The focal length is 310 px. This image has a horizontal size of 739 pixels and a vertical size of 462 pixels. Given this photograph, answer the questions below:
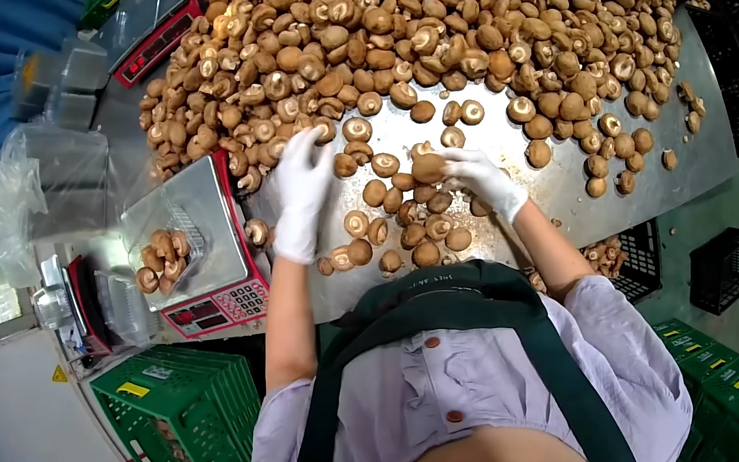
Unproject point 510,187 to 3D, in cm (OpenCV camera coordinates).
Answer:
(18.7, -5.7, 38.2)

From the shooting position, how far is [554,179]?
480 mm

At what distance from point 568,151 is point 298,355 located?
56.0 cm

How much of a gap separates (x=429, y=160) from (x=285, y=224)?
0.687 ft

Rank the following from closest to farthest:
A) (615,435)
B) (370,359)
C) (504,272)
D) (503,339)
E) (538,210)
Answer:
(615,435) < (503,339) < (370,359) < (538,210) < (504,272)

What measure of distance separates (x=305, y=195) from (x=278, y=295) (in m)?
0.139

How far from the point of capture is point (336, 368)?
0.277 m

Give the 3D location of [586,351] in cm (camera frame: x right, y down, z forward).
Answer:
(18.4, 10.9, 20.6)

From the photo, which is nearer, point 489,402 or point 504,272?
point 489,402

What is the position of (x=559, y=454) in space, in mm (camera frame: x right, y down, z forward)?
(123, 156, 139)

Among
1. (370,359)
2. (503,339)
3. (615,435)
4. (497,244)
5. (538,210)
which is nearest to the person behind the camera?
(615,435)

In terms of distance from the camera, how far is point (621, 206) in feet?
1.504

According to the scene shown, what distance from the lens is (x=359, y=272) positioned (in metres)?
0.548

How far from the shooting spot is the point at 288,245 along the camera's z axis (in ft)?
1.327

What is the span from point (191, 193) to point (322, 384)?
15.60 inches

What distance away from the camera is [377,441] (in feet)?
0.636

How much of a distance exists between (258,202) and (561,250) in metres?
0.522

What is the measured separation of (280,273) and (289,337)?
0.289 feet

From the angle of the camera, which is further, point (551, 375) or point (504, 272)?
point (504, 272)

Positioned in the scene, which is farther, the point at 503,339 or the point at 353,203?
the point at 353,203

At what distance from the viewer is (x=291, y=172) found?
401mm

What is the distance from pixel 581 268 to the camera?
352 mm

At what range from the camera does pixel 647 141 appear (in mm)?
404
